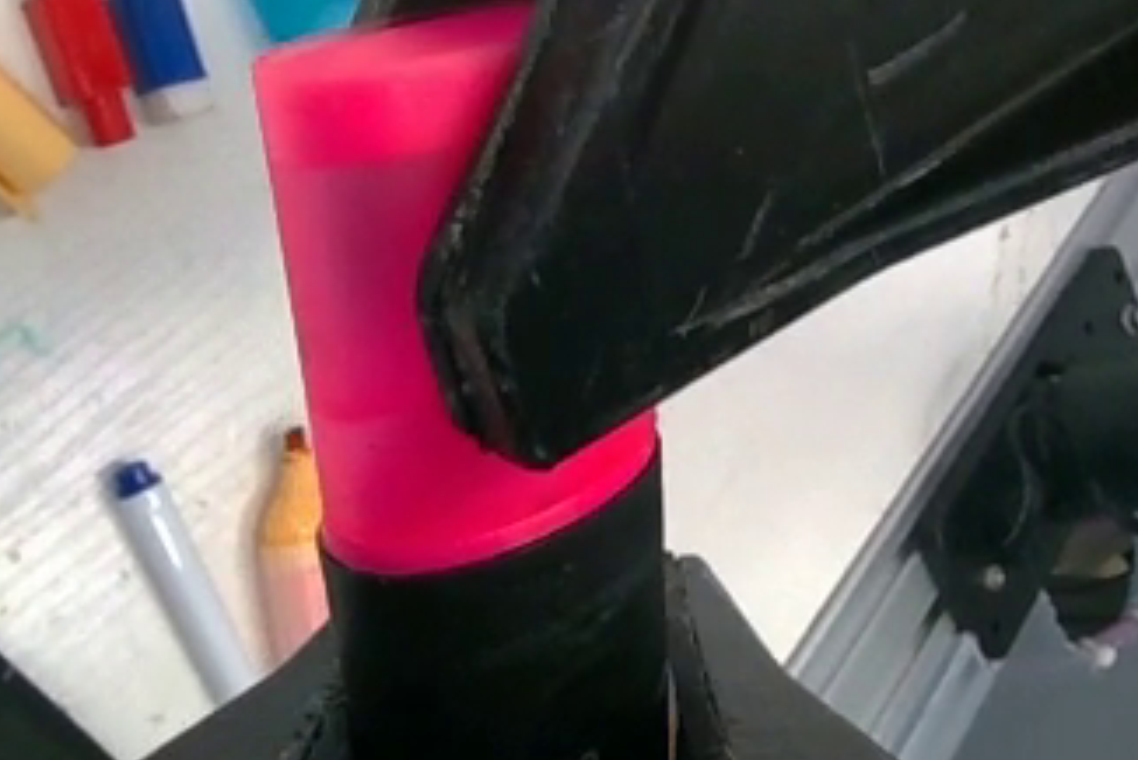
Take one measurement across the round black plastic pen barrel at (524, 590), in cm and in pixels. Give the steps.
True size ≈ 2.5 cm
Opposite edges: (335, 618), (664, 571)
Apparent size = √((664 - 335)² + (618 - 571)²) = 332 px
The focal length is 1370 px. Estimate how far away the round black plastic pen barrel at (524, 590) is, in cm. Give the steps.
Depth = focal length · true size / apparent size = 1370 · 2.5 / 332 = 10.3 cm
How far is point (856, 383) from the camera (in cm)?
48.5
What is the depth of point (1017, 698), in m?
0.542
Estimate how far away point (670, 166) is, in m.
0.084
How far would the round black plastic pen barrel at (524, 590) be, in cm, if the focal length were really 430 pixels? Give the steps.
Depth = focal length · true size / apparent size = 430 · 2.5 / 332 = 3.2 cm
